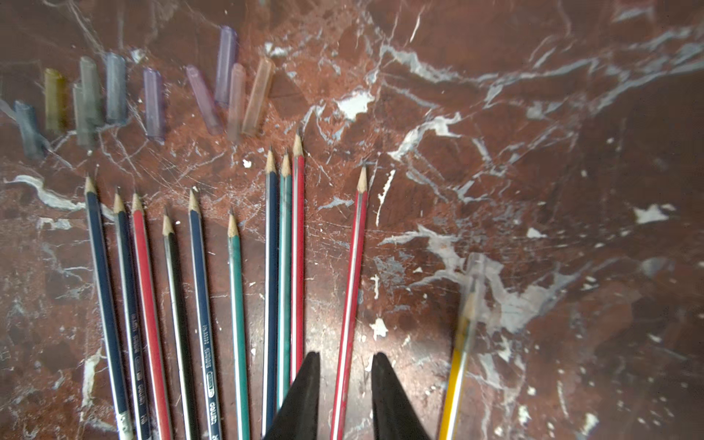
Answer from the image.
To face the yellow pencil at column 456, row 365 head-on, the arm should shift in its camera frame down.
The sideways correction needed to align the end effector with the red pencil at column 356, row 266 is 6 mm to the right.
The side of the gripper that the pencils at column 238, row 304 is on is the left.
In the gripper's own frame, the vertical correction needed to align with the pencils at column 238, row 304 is 26 mm down.
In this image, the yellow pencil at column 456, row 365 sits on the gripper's right.
